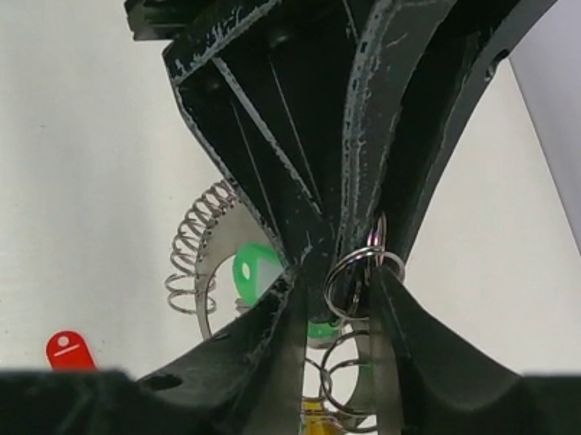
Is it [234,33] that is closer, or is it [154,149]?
[234,33]

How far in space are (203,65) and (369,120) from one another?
0.048m

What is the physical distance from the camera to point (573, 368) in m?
0.586

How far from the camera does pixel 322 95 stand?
137 millimetres

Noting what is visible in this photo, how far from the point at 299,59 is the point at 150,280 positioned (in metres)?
0.288

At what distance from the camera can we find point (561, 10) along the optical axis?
0.726m

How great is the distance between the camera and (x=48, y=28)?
1.415 ft

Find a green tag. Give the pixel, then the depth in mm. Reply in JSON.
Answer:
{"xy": [258, 271], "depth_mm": 190}

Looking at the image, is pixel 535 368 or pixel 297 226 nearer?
pixel 297 226

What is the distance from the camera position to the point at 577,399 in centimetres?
3.2

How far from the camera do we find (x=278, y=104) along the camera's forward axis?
14.5cm

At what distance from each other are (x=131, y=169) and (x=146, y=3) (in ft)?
0.965

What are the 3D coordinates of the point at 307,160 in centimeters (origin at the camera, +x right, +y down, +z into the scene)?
(0.5, -1.5, 14.6)

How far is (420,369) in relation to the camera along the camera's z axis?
3.10 inches

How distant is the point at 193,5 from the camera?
0.142 meters

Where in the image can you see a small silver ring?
(355,284)

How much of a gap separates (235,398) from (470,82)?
103mm

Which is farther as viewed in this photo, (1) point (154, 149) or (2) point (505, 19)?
(1) point (154, 149)

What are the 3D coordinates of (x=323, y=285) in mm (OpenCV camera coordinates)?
(9, 19, 156)
